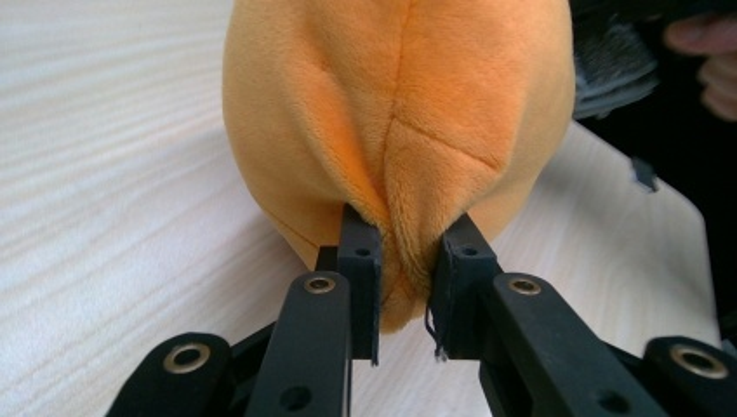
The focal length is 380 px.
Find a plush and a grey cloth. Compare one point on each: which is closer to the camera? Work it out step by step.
Plush: at (397, 99), depth: about 7.6 cm
Grey cloth: at (616, 61), depth: about 20.8 cm
Compare the depths: 7.6 < 20.8
Closer to the camera: plush
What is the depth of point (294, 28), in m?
0.074
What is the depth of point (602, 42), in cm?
20.6
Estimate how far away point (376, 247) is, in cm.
7.9
